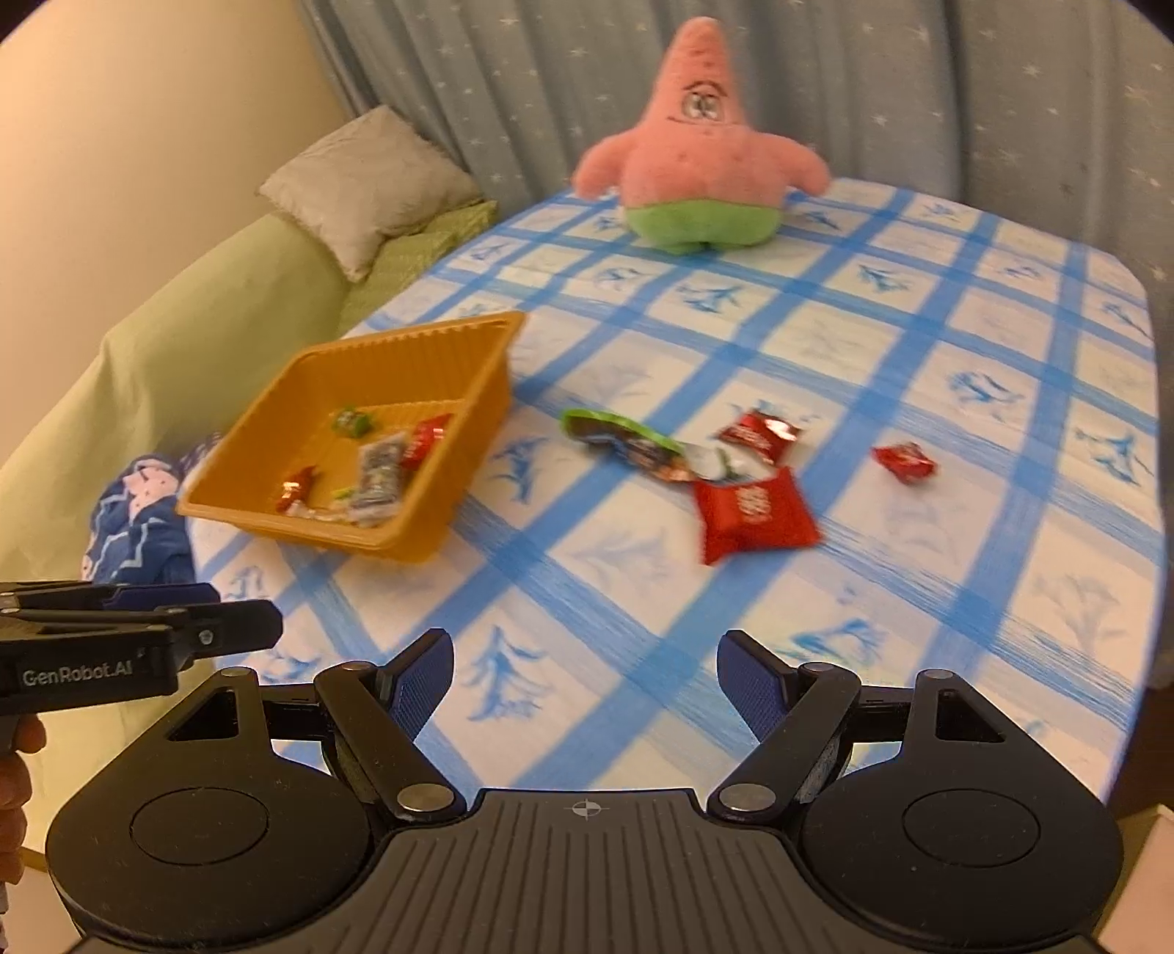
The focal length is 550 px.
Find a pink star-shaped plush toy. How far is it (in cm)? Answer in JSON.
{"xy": [698, 177], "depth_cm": 42.1}
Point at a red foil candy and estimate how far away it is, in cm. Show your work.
Location: (764, 514)
Edge pixels: (751, 483), (762, 549)
Size in the image = sqrt((762 - 751)**2 + (549 - 483)**2) = 67 px
Physical size ~ 3.5 cm
Distance = focal length * physical size / size in the image = 550 * 3.5 / 67 = 28.7 cm
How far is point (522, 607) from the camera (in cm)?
30.6
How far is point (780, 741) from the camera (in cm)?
6.9
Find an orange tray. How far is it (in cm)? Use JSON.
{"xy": [409, 376], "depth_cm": 45.4}
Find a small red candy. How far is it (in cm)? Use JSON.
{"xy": [907, 461], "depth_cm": 27.2}
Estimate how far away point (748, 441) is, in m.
0.324
